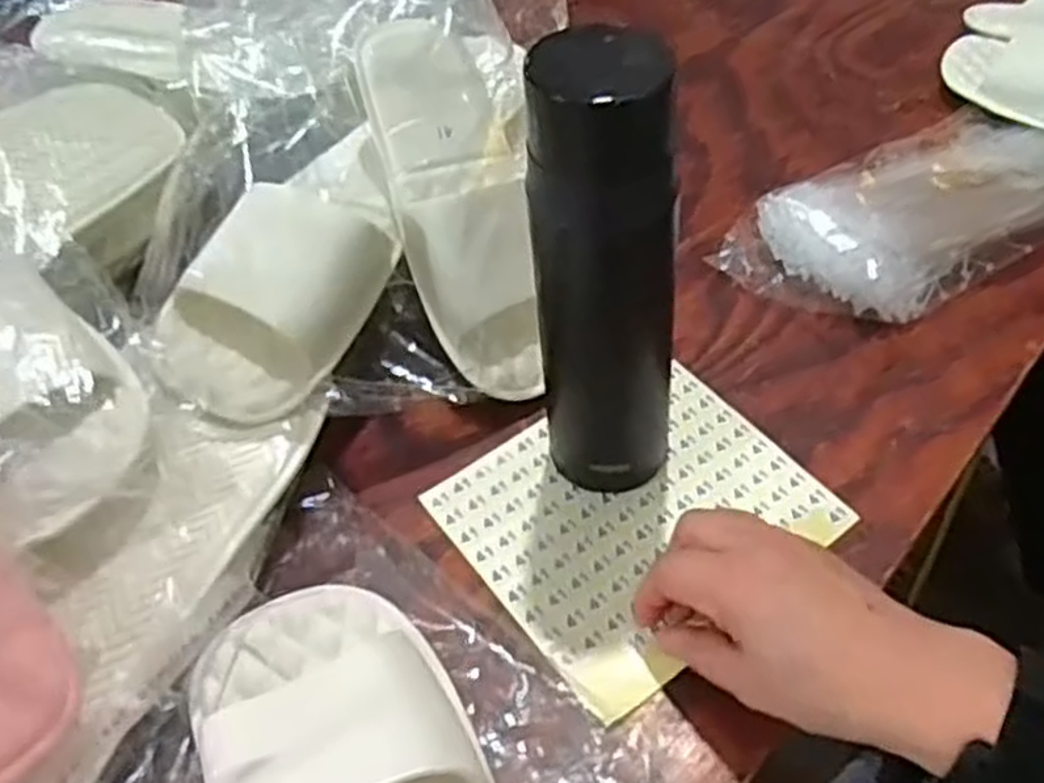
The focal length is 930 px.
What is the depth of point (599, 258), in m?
0.40
